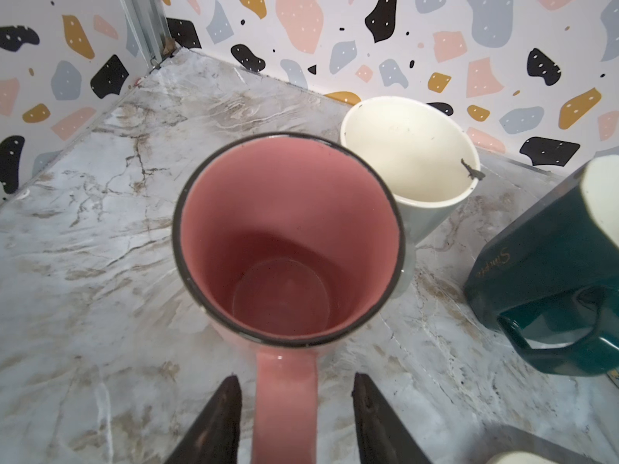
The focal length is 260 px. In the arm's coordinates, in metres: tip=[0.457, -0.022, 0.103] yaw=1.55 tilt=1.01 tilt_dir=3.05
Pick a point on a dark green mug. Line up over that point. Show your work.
Dark green mug: at (570, 282)
Going straight down, the gripper lands at: (296, 394)
Gap right in the picture ≈ 0.142 m
Gap up in the picture ≈ 0.047 m
Picture right, in the arm's axes = (cos(yaw), sin(yaw)) = (cos(1.55), sin(1.55)) = (0.021, 1.000)
Picture up, in the arm's axes = (-sin(yaw), cos(yaw)) = (-1.000, 0.021)
Move = gap right × picture right + gap up × picture up = 0.142 × (0.021, 1.000) + 0.047 × (-1.000, 0.021) = (-0.044, 0.143) m
Goal = tip + move = (0.457, -0.022) + (-0.044, 0.143) = (0.413, 0.121) m
Length of the move = √((-0.044)² + 0.143²) = 0.150 m
Lined up before moving (within 0.02 m)? 0.150 ≥ 0.02, so no
